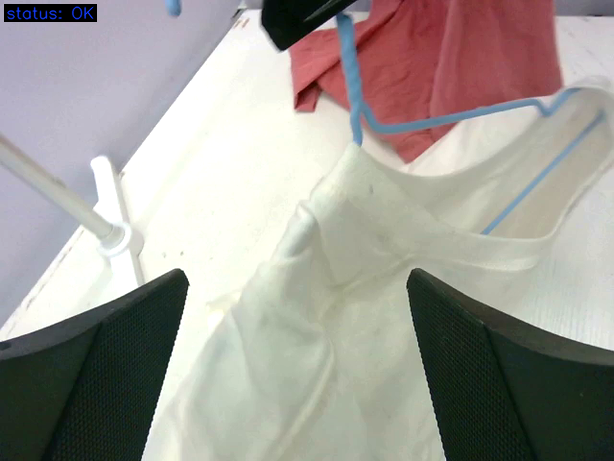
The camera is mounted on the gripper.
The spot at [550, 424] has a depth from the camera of 6.6 centimeters.
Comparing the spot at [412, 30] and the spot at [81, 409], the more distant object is the spot at [412, 30].
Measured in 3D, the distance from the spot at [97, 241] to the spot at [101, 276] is 6.4 centimeters.
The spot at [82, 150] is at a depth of 59.7 centimeters.
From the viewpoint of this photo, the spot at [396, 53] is 56.3 centimeters away.
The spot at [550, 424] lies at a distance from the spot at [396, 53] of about 59.0 centimeters.
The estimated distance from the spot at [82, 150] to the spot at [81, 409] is 62.8 centimeters.
